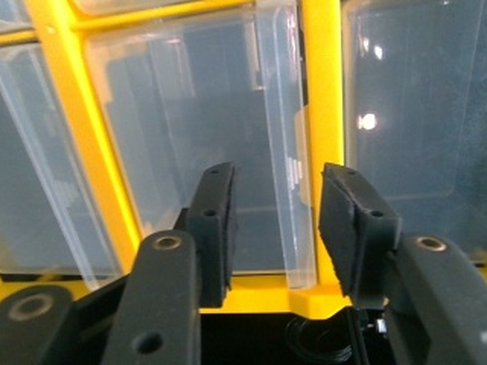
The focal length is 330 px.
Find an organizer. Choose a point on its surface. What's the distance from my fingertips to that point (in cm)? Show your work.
Where the fingertips would meet: at (277, 207), depth ≈ 11.2 cm
Organizer: at (197, 75), depth ≈ 12.4 cm
Ahead = object depth − fingertip depth = 12.4 − 11.2 = 1.2 cm
Right of the fingertips ≈ -2.9 cm
Down from the fingertips ≈ -4.9 cm
Distance = √(ahead² + right² + down²) = √(1.2² + (-2.9)² + (-4.9)²) = 5.8 cm
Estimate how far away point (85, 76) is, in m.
0.127
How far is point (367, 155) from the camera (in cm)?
13.1
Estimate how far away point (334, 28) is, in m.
0.108
